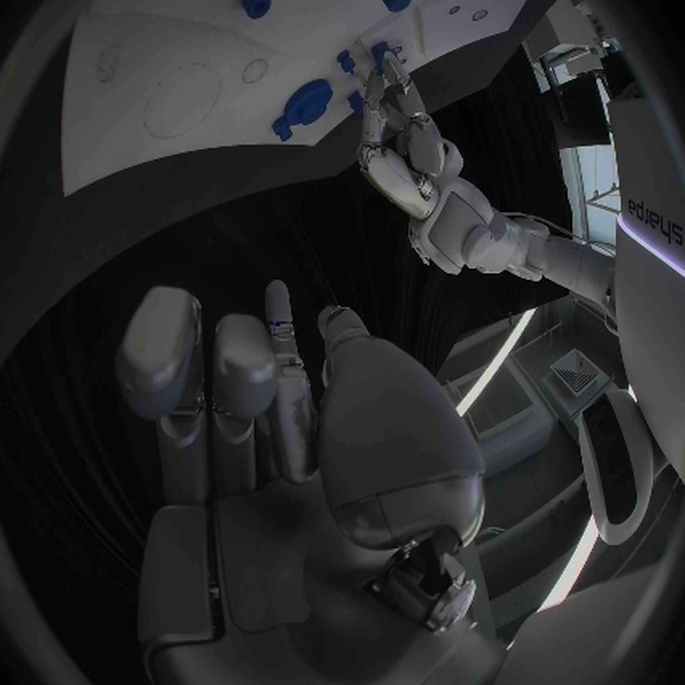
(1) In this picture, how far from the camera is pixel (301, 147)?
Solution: Its depth is about 319 mm.
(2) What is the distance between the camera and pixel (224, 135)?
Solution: Somewhere near 161 mm.
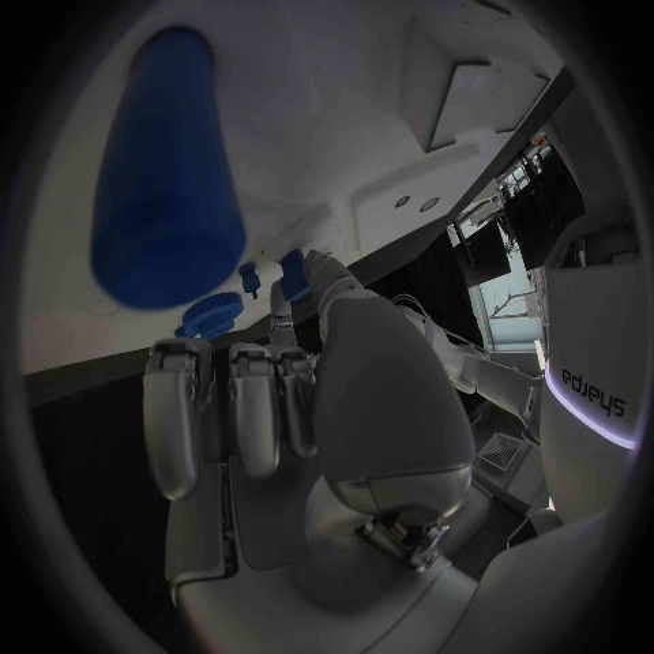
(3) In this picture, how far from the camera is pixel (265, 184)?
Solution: Its depth is about 69 mm.
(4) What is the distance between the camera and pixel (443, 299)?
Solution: Somewhere near 1249 mm.
